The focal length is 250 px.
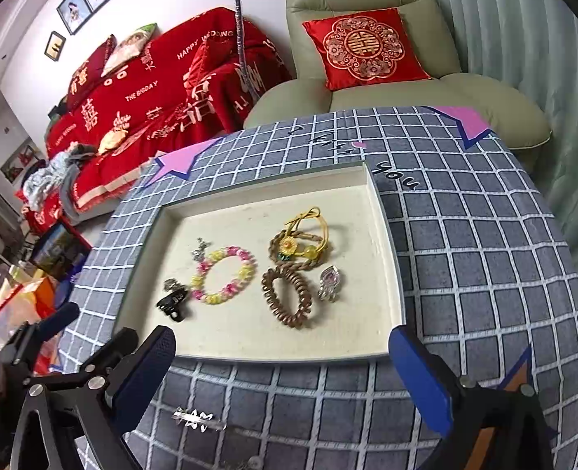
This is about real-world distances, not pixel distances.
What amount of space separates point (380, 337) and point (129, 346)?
190mm

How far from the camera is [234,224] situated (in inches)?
12.23

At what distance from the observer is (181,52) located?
1145mm

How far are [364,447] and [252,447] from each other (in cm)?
8.9

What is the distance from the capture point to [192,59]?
1174 mm

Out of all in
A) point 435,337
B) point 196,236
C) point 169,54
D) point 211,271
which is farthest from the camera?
point 169,54

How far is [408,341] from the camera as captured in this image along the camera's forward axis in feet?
0.287

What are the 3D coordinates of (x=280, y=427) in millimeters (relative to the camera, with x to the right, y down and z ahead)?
(-5, 149, 156)

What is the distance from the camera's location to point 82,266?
556 millimetres

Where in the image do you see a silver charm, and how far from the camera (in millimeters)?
(172, 284), 256 millimeters

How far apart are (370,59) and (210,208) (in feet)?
2.762

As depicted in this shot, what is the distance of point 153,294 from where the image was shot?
27.7 cm

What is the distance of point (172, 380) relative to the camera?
201mm

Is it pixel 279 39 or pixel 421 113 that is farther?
pixel 279 39

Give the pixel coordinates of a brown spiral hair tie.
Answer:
[285,299]

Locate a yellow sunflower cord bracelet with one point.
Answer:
[299, 242]

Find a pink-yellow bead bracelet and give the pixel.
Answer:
[224,274]

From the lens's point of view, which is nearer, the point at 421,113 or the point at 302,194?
the point at 302,194

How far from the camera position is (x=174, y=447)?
0.155 m

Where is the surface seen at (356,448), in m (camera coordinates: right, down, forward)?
(0.052, 0.154, 0.131)

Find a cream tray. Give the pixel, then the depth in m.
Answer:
[386, 238], 0.213 m

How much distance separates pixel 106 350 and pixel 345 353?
0.575 feet

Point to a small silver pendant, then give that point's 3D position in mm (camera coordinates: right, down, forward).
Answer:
(200,249), at (-107, 17, 296)
